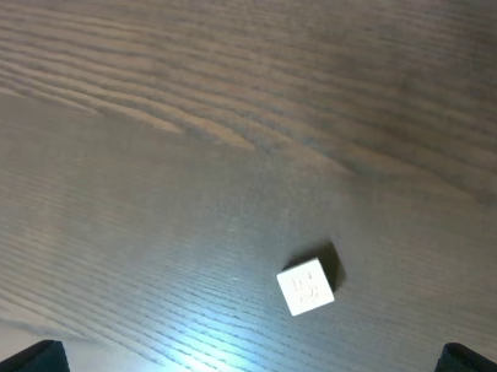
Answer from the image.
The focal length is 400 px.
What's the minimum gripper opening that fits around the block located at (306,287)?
30 millimeters.
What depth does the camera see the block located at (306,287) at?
270 millimeters.
